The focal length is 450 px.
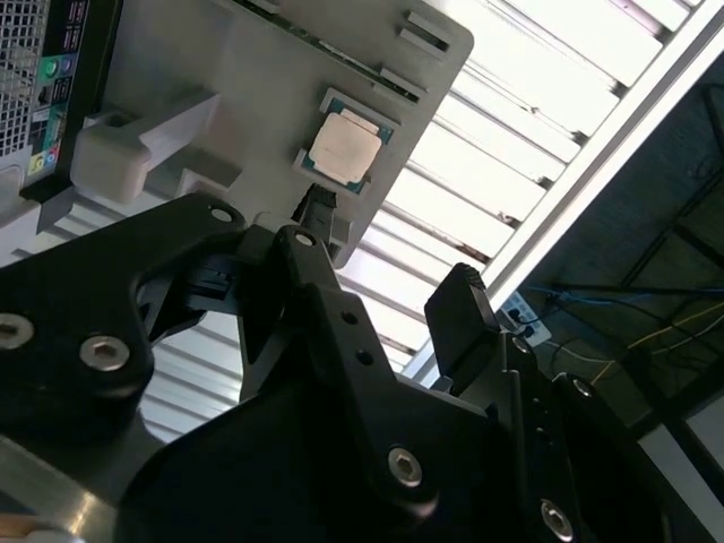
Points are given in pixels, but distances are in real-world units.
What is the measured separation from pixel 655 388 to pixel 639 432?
0.410 m

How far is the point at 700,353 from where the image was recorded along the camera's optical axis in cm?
141.9

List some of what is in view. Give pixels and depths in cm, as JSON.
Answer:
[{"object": "cpu", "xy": [343, 148], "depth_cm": 32.0}]

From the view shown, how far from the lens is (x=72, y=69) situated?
299 mm

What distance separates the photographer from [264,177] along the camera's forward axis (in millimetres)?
346

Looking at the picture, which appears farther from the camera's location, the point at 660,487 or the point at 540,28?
the point at 540,28

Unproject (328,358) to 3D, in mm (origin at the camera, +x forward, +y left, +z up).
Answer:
(79, 6, -16)

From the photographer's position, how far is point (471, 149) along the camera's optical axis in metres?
0.338

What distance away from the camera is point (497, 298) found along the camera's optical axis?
15.81 inches

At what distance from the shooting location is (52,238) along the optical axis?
1.267 ft

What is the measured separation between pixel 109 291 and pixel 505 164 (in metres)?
0.322

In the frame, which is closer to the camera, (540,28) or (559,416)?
(559,416)

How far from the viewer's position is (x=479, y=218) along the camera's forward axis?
367mm

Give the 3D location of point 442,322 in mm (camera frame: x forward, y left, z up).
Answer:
(146, -27, -18)

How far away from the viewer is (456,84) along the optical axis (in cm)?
31.5

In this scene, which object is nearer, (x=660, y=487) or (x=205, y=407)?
(x=660, y=487)

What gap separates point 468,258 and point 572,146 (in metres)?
0.118

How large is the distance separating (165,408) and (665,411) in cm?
129.8
